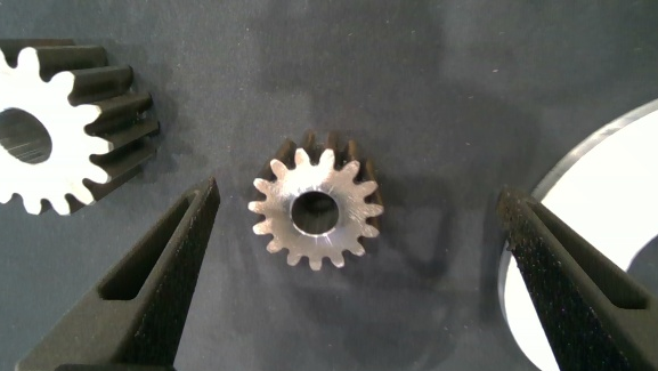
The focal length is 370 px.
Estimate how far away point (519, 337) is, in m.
0.16
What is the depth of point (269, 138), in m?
0.13
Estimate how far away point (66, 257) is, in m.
0.16
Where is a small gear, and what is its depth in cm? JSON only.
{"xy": [318, 212], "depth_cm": 13.8}
